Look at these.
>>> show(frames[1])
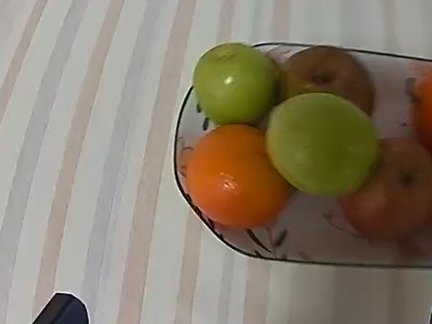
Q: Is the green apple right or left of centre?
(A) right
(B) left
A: A
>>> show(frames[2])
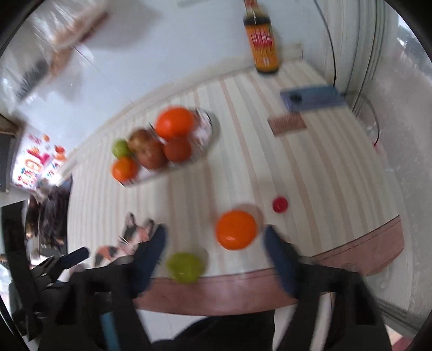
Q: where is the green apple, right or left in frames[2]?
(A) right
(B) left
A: B
